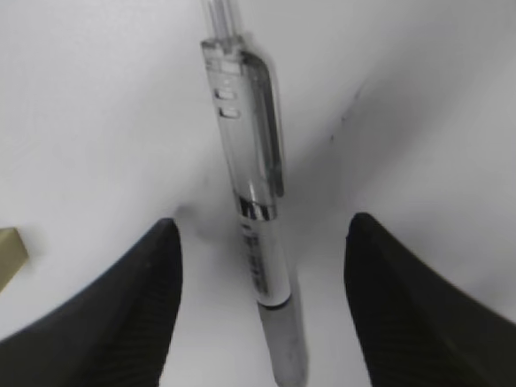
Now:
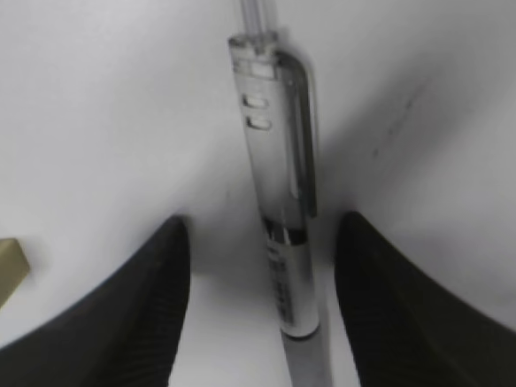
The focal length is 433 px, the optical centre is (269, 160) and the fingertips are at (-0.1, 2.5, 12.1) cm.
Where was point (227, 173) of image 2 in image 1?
[204, 159]
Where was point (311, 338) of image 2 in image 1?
[284, 307]
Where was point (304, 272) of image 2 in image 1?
[274, 245]
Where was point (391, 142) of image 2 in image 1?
[344, 128]
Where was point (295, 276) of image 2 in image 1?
[267, 249]
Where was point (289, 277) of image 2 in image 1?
[262, 251]
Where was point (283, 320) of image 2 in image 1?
[258, 291]
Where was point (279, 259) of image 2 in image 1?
[252, 235]
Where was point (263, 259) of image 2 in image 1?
[239, 235]
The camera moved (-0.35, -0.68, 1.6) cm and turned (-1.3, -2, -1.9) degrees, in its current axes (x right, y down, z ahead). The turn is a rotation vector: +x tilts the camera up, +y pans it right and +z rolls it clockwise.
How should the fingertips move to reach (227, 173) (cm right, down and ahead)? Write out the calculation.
Same point in image 1: (204, 159)
Lens distortion: small
With the camera's turn undone = (204, 159) rotated by (1.3, 2, 1.9) degrees = (220, 147)
Disparity in y = 147 - 173 = -26 px
Pixels from centre = 147 - 160 = -13 px
Depth = (focal length * move down - pixels from centre * move ahead) / disparity = (433 * (-0.68) - (-13) * 1.6) / (-26) = (-294.44 - (-20.8)) / (-26) = -273.64 / (-26) = 10.5 cm
Right of the camera = (x - centre x) * depth / focal length = (227 - 269) * 10.5 / 433 = -1.0 cm
Down from the camera = (y - centre y) * depth / focal length = (173 - 160) * 10.5 / 433 = 0.3 cm
Offset = (right, down, depth) - fingertips = (-1.0, 0.3, 10.5) - (-0.1, 2.5, 12.1) = (-0.9, -2.2, -1.6) cm
Between the fingers? no
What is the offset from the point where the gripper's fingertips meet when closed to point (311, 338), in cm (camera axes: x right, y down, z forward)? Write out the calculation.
Same point in image 1: (284, 307)
Lens distortion: small
With the camera's turn undone = (284, 307) rotated by (1.3, 2, 1.9) degrees = (294, 297)
Disparity in y = 297 - 338 = -41 px
Pixels from centre = 297 - 160 = 137 px
Depth = (focal length * move down - pixels from centre * move ahead) / disparity = (433 * (-0.68) - 137 * 1.6) / (-41) = (-294.44 - 219.2) / (-41) = -513.64 / (-41) = 12.5 cm
Right of the camera = (x - centre x) * depth / focal length = (311 - 269) * 12.5 / 433 = 1.2 cm
Down from the camera = (y - centre y) * depth / focal length = (338 - 160) * 12.5 / 433 = 5.1 cm
Offset = (right, down, depth) - fingertips = (1.2, 5.1, 12.5) - (-0.1, 2.5, 12.1) = (1.3, 2.6, 0.4) cm
Between the fingers? no
